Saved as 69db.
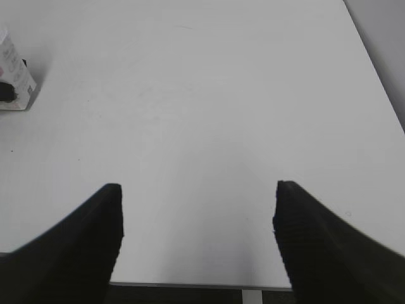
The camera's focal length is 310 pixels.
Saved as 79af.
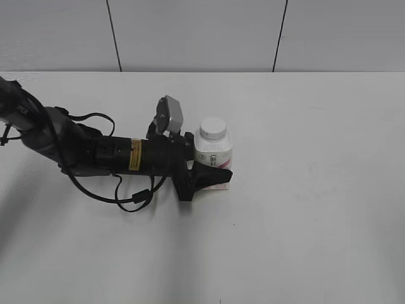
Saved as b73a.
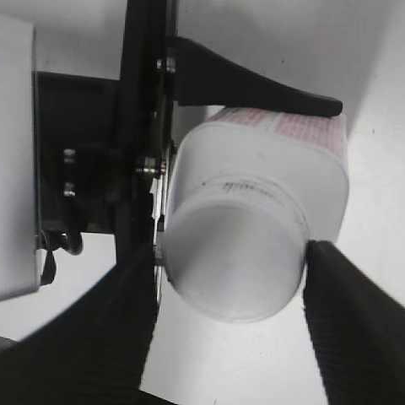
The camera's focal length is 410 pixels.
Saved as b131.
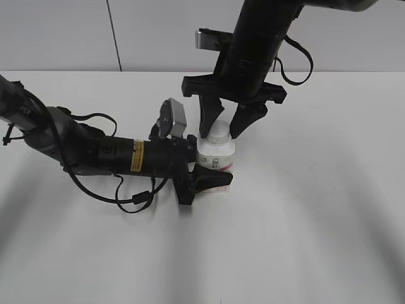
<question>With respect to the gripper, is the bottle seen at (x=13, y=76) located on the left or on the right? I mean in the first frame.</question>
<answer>left</answer>
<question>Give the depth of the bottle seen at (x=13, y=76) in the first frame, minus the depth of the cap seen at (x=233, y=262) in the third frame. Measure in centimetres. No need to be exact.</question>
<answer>29</answer>
